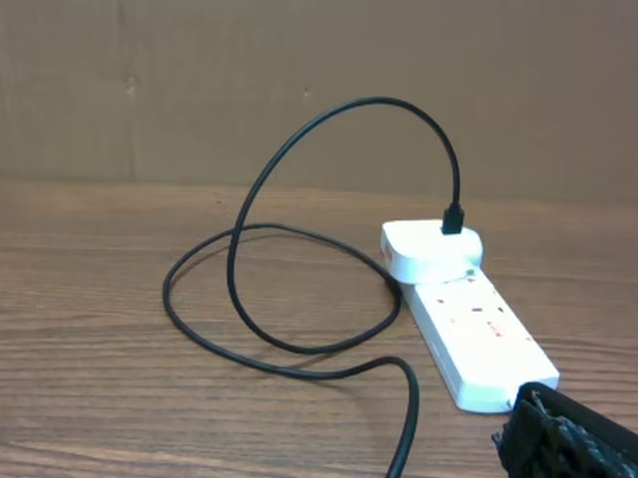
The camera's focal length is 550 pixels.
Looking at the white adapter block at (428, 254), how wide is it, in cm?
=> 4.5cm
How long is the white adapter block at (428, 254) at its longest point, in cm?
=> 7.1cm
Could you estimate how far the white adapter block at (428, 254) is from the camera, in cm?
=> 39.7cm
